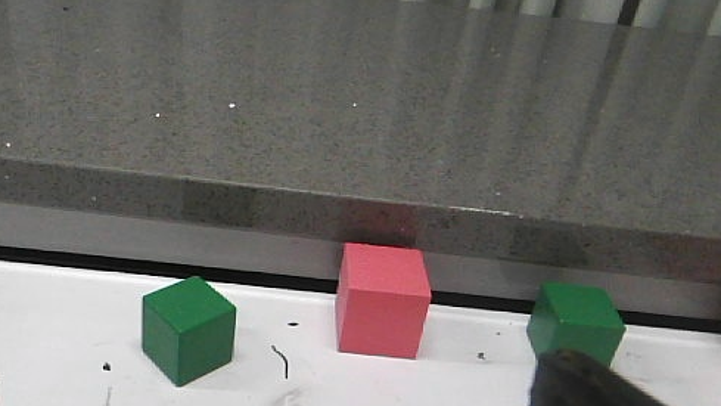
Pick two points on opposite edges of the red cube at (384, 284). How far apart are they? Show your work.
Physical size ≈ 8.2 cm
Edges: (377, 355), (388, 246)
Size in pixels = √((388 - 377)² + (355 - 246)²) = 110 px
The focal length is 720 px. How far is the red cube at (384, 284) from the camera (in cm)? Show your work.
Depth = focal length × physical size / size in pixels = 720 × 8.2 / 110 = 53.7 cm
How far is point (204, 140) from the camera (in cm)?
60.6
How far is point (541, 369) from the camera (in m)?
0.096
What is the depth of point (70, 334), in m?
0.528
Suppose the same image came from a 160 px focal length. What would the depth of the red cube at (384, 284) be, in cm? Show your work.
Depth = focal length × physical size / size in pixels = 160 × 8.2 / 110 = 11.9 cm
